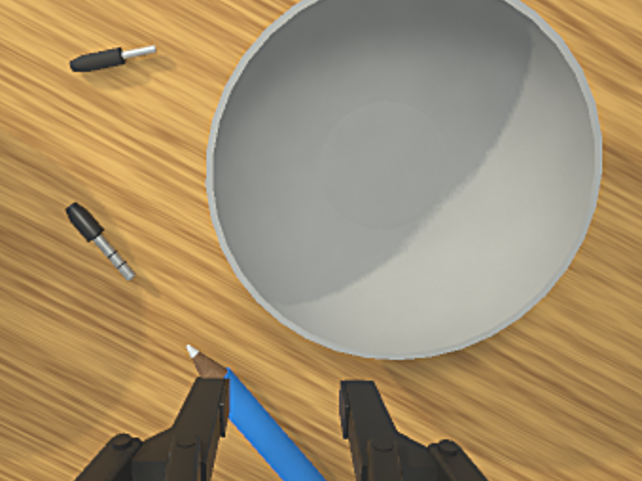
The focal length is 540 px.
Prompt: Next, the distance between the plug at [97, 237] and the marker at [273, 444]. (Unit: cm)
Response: 14.9 cm

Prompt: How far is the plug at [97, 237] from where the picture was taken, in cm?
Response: 28.2 cm

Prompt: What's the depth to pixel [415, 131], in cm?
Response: 27.6 cm

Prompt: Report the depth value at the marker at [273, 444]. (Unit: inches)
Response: 11.9 in

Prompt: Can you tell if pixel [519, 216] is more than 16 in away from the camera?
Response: No

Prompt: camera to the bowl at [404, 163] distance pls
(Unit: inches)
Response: 11.0 in

